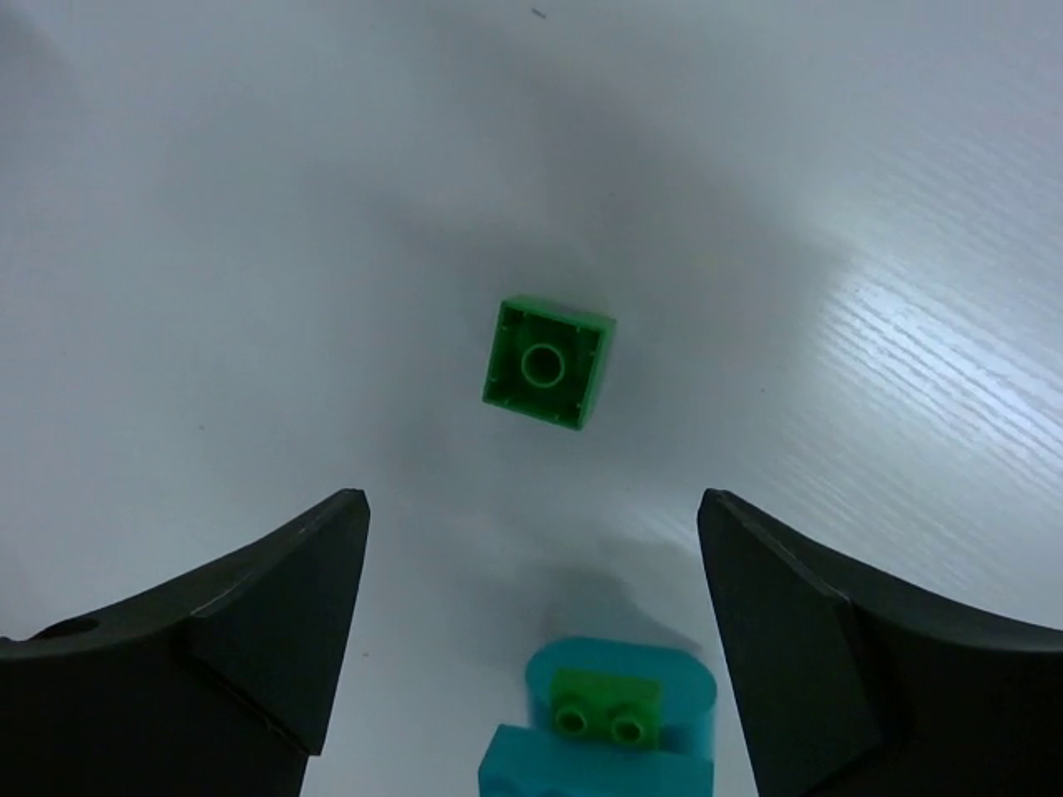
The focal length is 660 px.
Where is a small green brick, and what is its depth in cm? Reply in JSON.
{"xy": [595, 706], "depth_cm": 18.5}
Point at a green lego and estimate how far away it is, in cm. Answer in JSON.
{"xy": [552, 347], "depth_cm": 19.0}
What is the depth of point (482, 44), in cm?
19.1
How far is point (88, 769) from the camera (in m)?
0.060
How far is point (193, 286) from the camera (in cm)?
24.1
